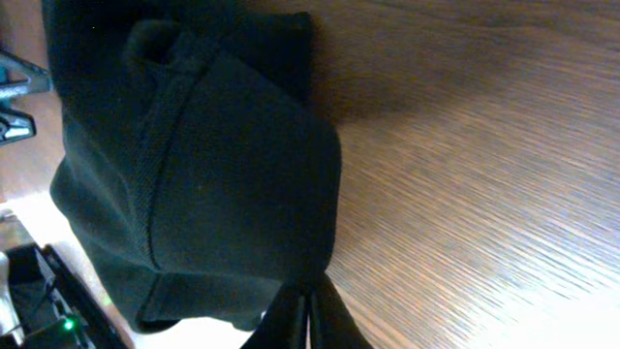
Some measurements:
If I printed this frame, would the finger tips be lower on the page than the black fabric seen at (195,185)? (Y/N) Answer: Y
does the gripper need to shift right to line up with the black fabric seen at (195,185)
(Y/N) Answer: N
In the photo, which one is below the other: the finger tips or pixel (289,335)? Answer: pixel (289,335)
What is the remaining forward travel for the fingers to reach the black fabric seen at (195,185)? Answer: 0.014 m
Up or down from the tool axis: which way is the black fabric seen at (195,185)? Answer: up
